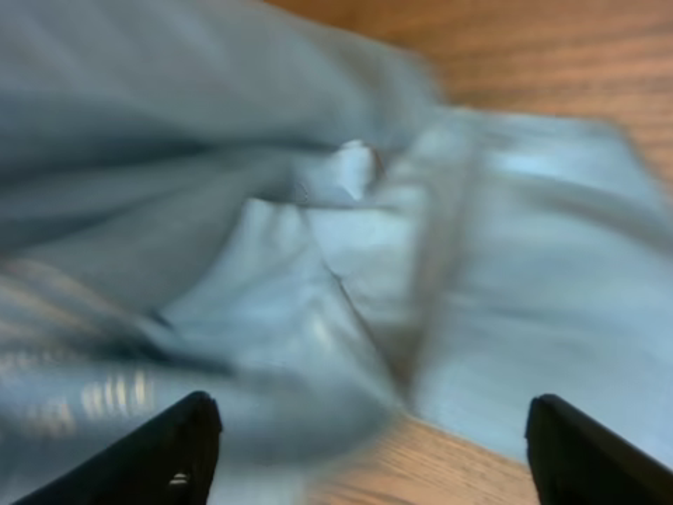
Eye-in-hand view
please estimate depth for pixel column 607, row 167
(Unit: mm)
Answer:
About 218 mm.
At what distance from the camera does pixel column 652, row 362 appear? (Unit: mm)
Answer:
About 215 mm from the camera.
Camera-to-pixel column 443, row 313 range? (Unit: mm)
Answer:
268 mm from the camera.
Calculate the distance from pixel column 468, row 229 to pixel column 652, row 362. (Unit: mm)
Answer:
I'd say 115 mm.
